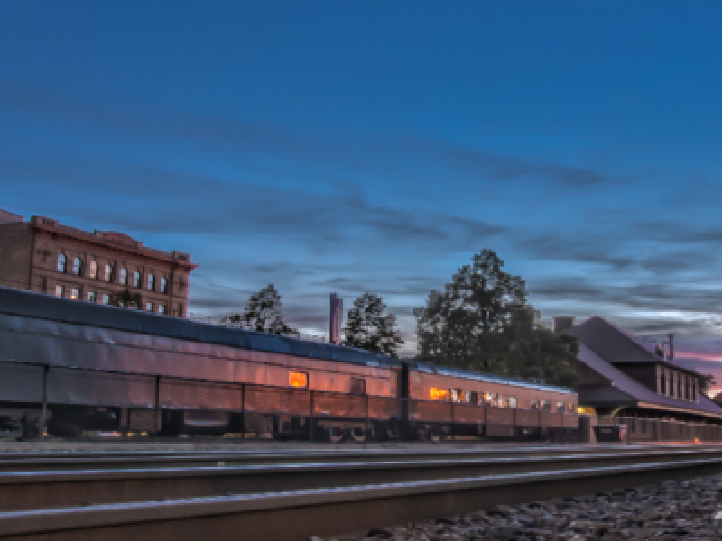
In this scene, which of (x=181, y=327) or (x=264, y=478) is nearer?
(x=264, y=478)

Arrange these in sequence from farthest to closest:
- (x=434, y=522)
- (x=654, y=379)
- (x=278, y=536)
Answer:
(x=654, y=379), (x=434, y=522), (x=278, y=536)

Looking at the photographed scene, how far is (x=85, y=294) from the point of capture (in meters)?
80.3

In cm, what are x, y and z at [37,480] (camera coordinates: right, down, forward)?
(-207, 134, 588)

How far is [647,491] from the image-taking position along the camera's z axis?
9.79m

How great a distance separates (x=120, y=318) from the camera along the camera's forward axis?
70.8ft

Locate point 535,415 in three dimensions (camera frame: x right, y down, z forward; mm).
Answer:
(6556, 5461, 33691)

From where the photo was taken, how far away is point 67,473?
20.6 feet

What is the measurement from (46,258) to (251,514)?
76.0 metres

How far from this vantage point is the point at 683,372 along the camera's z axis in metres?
77.1

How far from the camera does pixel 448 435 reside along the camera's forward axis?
26920 mm

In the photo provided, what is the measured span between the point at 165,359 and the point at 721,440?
114 ft

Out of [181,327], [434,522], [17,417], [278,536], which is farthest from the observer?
[181,327]

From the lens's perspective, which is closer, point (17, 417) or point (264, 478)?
point (264, 478)

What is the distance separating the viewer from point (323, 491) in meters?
5.29

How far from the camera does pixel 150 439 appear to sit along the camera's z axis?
677 inches

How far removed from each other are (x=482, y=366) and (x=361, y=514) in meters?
48.3

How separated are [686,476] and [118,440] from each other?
982 centimetres

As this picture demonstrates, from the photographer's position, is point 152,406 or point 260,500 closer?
point 260,500

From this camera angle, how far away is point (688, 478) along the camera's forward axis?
12.1 m

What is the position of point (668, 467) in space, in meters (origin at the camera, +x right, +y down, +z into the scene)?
(4.06, 2.60, 11.72)

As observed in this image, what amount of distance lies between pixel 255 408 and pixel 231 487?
555 inches

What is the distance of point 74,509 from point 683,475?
10.3 metres
